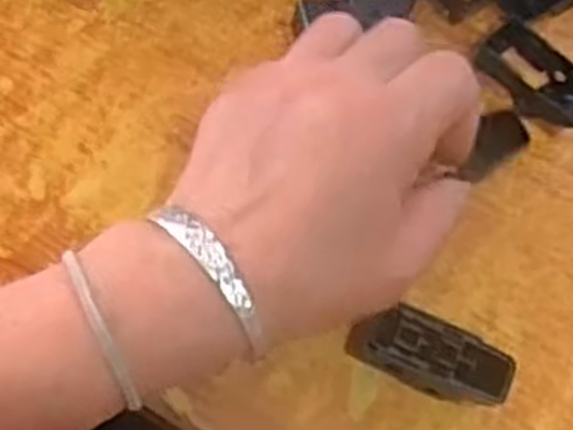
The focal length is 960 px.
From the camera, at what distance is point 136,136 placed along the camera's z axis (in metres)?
0.387

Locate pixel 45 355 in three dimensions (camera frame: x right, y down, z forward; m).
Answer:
(-0.072, 0.042, 0.285)

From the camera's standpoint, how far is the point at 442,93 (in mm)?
335

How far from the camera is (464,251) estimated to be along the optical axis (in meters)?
0.392

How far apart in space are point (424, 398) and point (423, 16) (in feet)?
0.525

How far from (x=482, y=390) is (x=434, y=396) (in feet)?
0.060

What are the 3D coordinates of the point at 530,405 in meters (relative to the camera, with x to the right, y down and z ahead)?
(0.086, 0.068, 0.375)

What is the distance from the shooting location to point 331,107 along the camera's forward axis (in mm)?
323

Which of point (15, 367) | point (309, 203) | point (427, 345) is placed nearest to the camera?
point (15, 367)

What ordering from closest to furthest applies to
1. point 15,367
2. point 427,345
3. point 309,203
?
1. point 15,367
2. point 309,203
3. point 427,345

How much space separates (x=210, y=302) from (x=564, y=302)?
153mm

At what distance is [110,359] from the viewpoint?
11.39 inches

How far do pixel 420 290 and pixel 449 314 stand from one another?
0.014 meters

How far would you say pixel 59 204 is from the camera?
1.223ft

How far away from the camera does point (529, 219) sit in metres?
0.399

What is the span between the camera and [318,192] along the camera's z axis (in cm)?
31.4

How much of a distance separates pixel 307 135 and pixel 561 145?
0.458 feet

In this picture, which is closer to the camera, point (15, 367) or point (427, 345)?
point (15, 367)

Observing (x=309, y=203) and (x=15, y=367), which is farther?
(x=309, y=203)

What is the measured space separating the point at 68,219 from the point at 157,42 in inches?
3.46

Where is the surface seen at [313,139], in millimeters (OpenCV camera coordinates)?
(8, -25, 320)

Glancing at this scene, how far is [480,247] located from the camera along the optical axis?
1.290 ft
